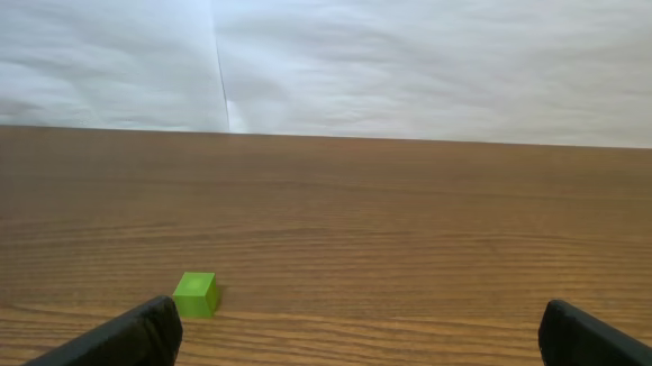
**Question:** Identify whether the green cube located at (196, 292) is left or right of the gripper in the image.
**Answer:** Left.

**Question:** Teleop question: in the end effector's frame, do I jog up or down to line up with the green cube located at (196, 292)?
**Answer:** Down.

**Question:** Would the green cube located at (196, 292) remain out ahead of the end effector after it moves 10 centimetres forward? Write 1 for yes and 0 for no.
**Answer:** 1

